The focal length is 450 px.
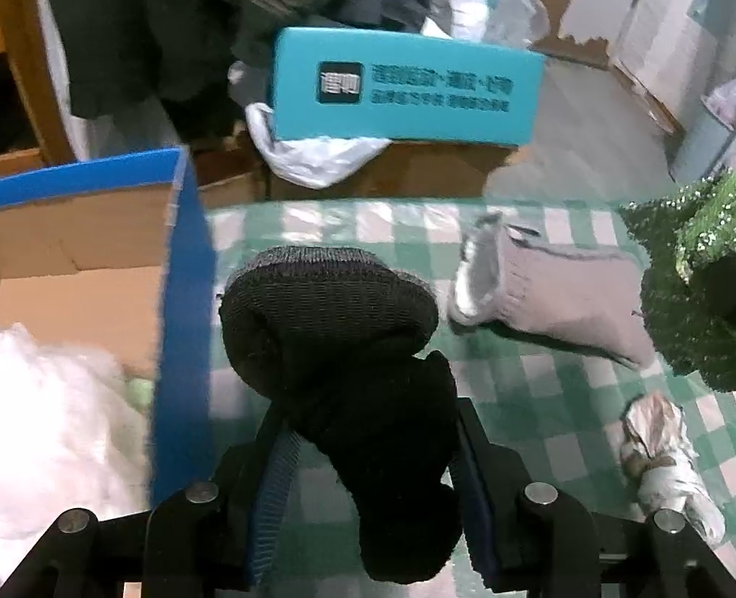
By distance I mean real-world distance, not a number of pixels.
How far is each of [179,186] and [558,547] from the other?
0.23m

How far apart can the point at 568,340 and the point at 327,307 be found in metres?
0.28

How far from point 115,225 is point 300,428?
25.1 cm

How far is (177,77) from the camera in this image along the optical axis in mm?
480

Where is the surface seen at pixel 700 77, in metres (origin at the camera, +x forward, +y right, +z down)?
(1.141, 1.226, -0.812)

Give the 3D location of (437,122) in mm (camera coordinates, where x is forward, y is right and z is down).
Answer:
(519, 86, -219)

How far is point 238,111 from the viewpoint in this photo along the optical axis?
80.6cm

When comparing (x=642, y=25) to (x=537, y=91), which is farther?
(x=642, y=25)

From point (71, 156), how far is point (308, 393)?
844 millimetres

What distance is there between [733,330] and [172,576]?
14.7 centimetres

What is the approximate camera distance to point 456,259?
367 mm

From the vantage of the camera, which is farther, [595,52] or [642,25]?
[595,52]

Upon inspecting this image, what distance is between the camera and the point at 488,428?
297mm

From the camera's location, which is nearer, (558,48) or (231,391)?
(231,391)

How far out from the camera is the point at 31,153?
1.959 feet

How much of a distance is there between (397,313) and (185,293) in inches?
6.31

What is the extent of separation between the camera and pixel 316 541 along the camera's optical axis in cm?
23.0

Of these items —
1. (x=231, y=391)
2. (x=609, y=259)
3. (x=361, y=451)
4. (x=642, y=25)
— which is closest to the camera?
(x=361, y=451)

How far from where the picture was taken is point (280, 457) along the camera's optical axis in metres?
0.10

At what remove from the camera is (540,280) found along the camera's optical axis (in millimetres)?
307

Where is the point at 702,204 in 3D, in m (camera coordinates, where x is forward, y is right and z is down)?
(0.105, 0.102, -0.029)

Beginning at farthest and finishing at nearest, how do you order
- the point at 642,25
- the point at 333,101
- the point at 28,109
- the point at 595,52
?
the point at 595,52 → the point at 642,25 → the point at 28,109 → the point at 333,101

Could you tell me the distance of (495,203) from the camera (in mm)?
387
